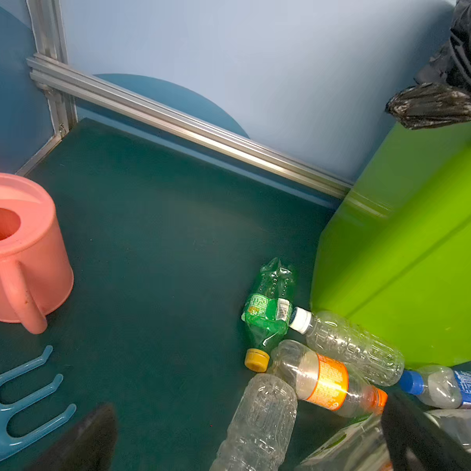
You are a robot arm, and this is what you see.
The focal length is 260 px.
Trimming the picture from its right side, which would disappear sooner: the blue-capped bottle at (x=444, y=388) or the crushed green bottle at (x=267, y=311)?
the blue-capped bottle
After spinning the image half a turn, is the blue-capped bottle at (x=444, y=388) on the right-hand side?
no
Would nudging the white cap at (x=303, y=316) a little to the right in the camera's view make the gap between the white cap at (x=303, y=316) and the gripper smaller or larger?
larger
